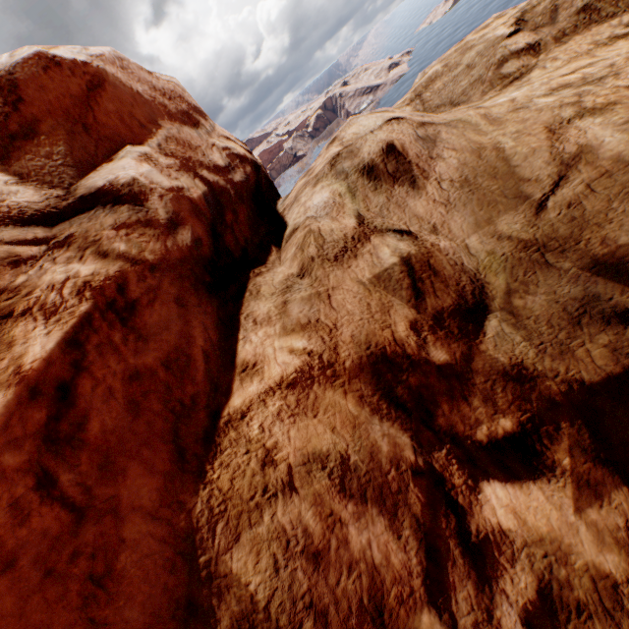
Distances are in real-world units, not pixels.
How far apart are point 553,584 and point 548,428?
3.82ft

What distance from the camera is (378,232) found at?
410cm

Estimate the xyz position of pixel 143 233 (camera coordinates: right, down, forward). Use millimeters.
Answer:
(-1604, -763, 2959)

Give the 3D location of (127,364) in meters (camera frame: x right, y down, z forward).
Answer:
(-1.48, 0.39, 2.49)

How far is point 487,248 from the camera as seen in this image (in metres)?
3.72

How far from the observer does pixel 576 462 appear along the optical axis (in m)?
2.74

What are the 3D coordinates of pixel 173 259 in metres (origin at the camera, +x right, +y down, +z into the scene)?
(-1.35, -0.52, 3.00)

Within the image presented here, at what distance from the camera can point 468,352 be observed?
10.7ft

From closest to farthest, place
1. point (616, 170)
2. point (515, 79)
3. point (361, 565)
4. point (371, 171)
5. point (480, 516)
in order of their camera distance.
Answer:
point (361, 565) < point (480, 516) < point (616, 170) < point (371, 171) < point (515, 79)

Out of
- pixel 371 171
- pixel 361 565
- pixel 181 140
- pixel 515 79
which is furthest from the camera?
pixel 515 79

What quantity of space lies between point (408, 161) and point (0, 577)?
18.4ft

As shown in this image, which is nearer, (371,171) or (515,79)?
(371,171)

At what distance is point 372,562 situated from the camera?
224 cm

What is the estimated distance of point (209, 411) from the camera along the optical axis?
2744 mm

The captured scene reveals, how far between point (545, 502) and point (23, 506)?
12.4 feet

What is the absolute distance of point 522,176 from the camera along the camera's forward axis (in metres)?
3.79

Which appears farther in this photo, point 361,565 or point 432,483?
point 432,483

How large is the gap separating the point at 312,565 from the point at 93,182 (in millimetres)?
4009

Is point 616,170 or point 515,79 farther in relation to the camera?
point 515,79

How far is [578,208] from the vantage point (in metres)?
3.20

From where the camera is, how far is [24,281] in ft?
8.12

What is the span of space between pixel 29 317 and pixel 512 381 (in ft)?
13.5

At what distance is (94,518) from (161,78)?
20.7 ft
